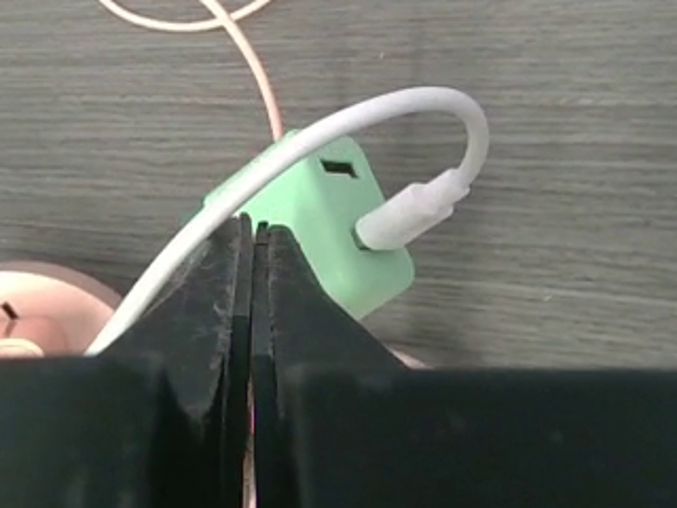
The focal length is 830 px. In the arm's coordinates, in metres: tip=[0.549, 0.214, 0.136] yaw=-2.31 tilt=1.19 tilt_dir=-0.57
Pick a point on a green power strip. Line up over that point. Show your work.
Green power strip: pixel (326, 189)
Where the gripper would land: (410, 301)
Error right in the image ~ 0.003 m
Error up in the image ~ 0.016 m
Image right, in the arm's axes = (cos(yaw), sin(yaw)) = (cos(-2.31), sin(-2.31)) = (-0.674, -0.739)
Image up, in the arm's axes = (-sin(yaw), cos(yaw)) = (0.739, -0.674)
Move = error right * image right + error up * image up = 0.003 * (-0.674, -0.739) + 0.016 * (0.739, -0.674) = (0.010, -0.013) m
Target = tip + move = (0.549, 0.214) + (0.010, -0.013) = (0.559, 0.201) m
Length of the move = sqrt(0.010**2 + (-0.013)**2) = 0.016 m
Lined up to begin with (within 0.02 m)? 0.016 < 0.02, so yes
